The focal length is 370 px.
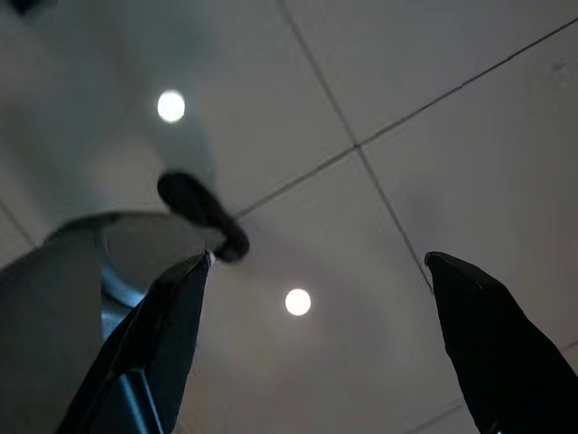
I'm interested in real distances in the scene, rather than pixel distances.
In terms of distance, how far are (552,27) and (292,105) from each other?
0.454 metres

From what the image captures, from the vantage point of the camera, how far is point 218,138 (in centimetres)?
61.8

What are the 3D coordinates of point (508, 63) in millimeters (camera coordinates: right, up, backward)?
(376, 254, -623)

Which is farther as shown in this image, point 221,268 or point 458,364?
point 221,268

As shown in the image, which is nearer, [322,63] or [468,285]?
[468,285]

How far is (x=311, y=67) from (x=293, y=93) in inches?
1.99

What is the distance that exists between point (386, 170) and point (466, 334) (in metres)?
0.562

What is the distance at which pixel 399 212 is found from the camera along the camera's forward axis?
64.4cm

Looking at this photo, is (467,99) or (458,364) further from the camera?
(467,99)

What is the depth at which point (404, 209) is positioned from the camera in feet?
2.105

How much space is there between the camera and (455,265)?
9.8cm

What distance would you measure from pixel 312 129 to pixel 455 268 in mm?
545

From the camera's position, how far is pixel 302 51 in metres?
0.599

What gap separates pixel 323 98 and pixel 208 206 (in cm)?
26.6

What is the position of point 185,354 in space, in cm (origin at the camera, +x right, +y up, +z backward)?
(-2.6, -3.6, -9.2)

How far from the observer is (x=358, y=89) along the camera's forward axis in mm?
605

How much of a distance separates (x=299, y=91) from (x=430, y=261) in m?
0.542

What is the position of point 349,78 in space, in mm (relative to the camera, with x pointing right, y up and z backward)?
(101, 220, -602)

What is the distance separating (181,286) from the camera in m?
0.089

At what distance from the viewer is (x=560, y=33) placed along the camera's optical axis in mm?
619

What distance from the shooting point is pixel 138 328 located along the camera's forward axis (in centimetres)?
7.6
